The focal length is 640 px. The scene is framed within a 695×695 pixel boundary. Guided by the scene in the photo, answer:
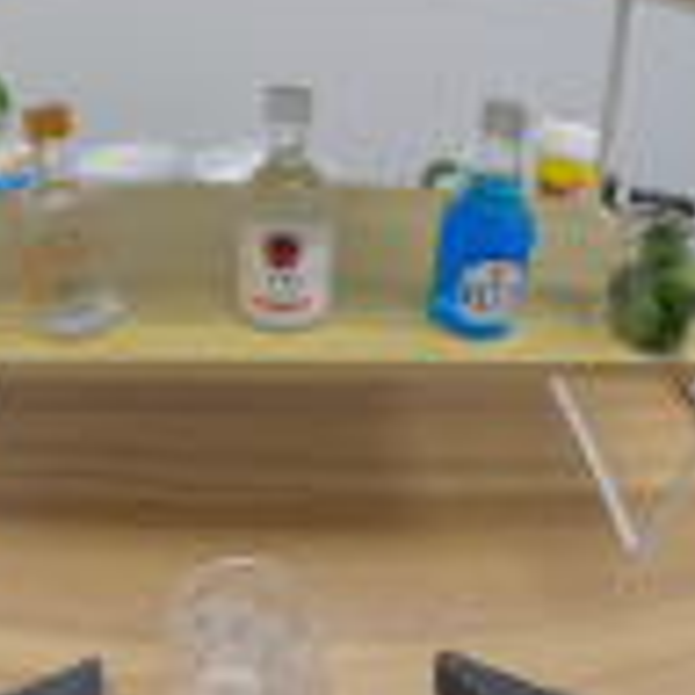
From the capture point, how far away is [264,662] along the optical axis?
0.838ft

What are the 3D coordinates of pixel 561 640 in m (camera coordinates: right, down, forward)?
(0.128, 0.165, 0.321)

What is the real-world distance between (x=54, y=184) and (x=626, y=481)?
0.416m

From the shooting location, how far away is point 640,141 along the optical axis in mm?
2110

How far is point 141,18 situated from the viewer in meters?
1.718

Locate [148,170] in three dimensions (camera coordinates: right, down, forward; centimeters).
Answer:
(-20.1, -18.6, 61.3)

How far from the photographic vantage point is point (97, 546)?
34.7 centimetres

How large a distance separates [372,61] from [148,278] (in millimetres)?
1831

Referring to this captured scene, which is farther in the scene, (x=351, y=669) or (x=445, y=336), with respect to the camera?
(x=351, y=669)

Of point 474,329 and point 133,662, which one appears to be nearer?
point 474,329

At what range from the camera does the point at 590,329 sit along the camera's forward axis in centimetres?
29.0

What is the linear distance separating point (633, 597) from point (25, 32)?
214.3cm

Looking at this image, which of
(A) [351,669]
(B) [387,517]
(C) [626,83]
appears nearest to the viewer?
(A) [351,669]

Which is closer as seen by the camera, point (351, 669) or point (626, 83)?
point (351, 669)

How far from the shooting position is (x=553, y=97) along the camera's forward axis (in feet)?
6.563

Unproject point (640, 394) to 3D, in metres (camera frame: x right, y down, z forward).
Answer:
(0.261, 0.039, 0.517)

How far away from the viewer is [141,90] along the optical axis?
6.077ft

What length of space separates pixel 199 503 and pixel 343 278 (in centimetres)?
17.9

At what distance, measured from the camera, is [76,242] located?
22.7cm

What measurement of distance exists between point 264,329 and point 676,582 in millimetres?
316

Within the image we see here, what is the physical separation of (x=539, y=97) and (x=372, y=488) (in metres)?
1.964

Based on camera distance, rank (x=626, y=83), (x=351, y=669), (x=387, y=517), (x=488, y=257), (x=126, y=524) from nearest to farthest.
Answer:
(x=488, y=257) → (x=351, y=669) → (x=126, y=524) → (x=387, y=517) → (x=626, y=83)

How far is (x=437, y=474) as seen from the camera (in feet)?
1.396
